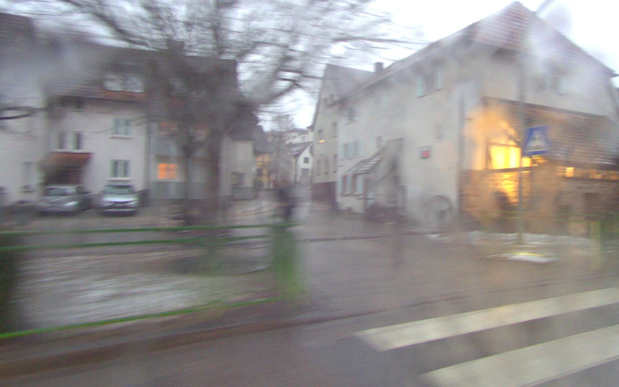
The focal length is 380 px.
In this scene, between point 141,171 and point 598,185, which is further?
point 141,171

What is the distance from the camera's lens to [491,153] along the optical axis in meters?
16.1

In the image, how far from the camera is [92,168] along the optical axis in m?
25.5

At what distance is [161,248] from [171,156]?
18137 mm

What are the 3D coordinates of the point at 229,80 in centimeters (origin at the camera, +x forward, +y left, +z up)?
(651, 134, 183)

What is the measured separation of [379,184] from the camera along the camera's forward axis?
71.2ft

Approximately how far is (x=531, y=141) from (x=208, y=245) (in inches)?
331

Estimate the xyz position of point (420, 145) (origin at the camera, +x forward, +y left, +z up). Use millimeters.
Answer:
(18034, -5340, 2222)

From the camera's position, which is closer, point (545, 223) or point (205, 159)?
point (205, 159)

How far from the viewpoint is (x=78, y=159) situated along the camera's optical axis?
2537 cm

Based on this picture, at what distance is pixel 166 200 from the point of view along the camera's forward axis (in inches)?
1043

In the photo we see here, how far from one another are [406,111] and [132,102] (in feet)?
59.1

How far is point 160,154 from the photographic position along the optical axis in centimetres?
2635

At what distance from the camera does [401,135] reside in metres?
19.7

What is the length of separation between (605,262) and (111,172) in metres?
26.6

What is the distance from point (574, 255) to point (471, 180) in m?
8.57

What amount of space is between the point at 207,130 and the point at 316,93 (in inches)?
141

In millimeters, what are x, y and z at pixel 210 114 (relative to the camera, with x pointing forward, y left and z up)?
(6718, 1704, 1318)

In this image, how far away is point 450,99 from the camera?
16.3 m

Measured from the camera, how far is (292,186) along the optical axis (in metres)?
7.19

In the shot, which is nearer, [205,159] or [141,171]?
[205,159]

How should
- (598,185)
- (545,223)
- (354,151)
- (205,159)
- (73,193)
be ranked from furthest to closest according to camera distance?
(354,151) → (73,193) → (598,185) → (545,223) → (205,159)

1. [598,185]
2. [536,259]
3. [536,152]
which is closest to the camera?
[536,259]
